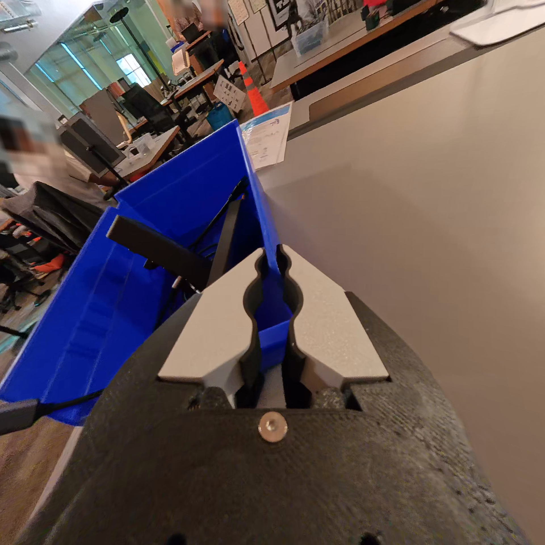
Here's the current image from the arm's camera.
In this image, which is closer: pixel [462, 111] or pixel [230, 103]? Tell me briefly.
Pretty sure it's pixel [462, 111].

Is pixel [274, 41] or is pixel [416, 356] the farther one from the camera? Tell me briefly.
Looks like pixel [274, 41].

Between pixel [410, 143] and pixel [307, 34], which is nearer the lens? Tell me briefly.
Pixel [410, 143].

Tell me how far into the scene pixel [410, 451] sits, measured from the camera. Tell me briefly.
It's roughly 0.047 m from the lens.

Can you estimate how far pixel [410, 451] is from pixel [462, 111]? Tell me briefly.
The distance is about 0.384 m.

